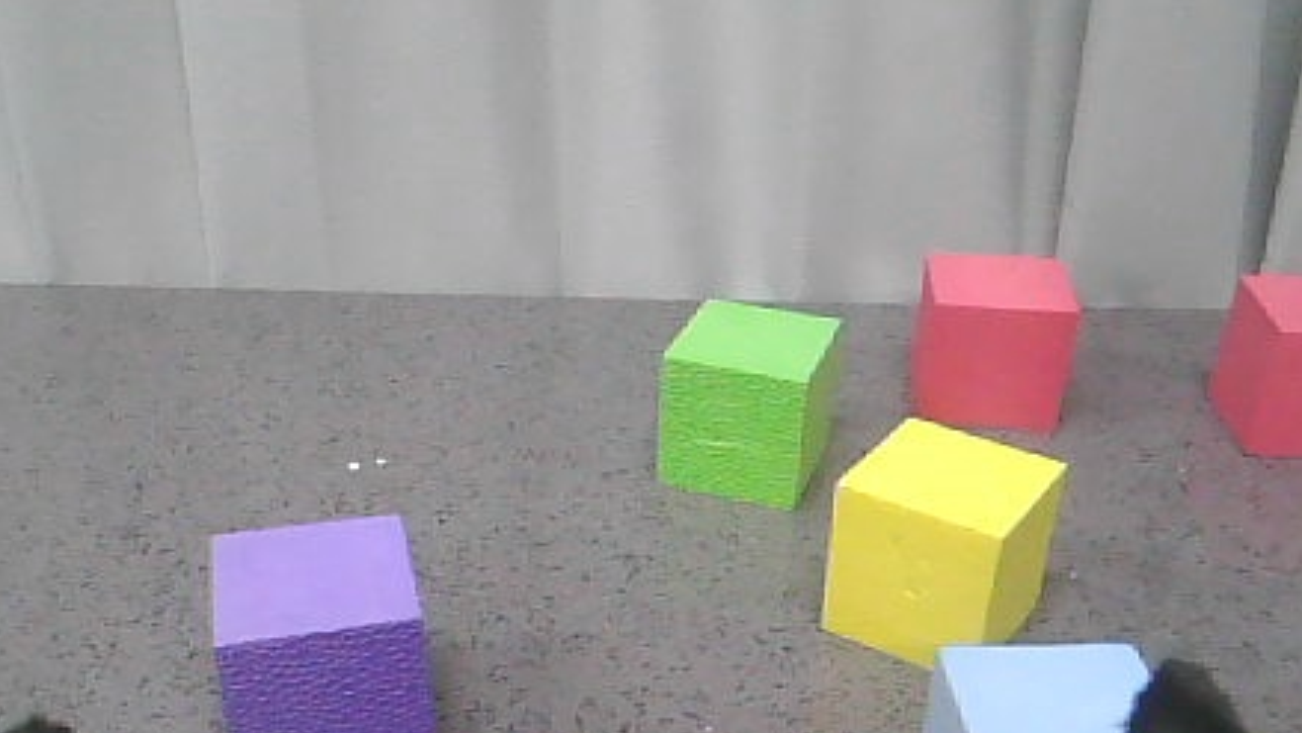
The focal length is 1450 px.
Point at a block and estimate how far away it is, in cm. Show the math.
Position in the image: (324, 663)
Edges: (217, 670), (426, 639)
Apparent size = sqrt((426 - 217)**2 + (670 - 639)**2) = 211 px
True size ~ 5.9 cm
Distance from the camera = focal length * true size / apparent size = 1450 * 5.9 / 211 = 40.5 cm
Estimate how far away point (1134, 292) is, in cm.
76.6
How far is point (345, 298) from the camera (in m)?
0.76
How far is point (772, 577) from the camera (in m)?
0.55
